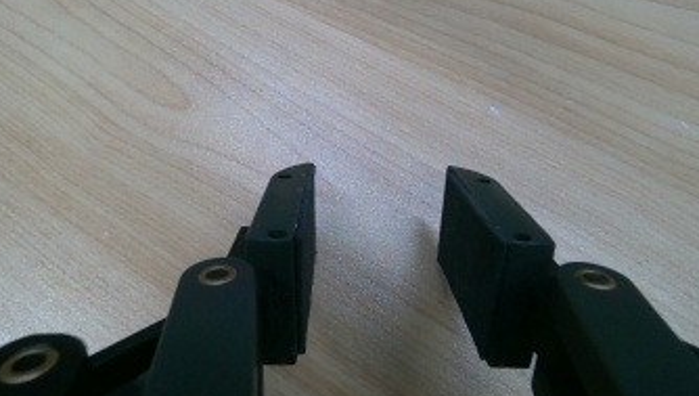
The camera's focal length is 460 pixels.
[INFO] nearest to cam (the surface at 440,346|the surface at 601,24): the surface at 440,346
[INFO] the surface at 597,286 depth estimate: 6.6 centimeters
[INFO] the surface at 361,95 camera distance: 13.0 centimeters
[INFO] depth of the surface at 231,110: 12.6 centimeters
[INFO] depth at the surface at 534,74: 13.6 centimeters
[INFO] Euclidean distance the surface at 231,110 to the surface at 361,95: 3.7 centimeters
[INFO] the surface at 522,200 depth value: 11.9 centimeters
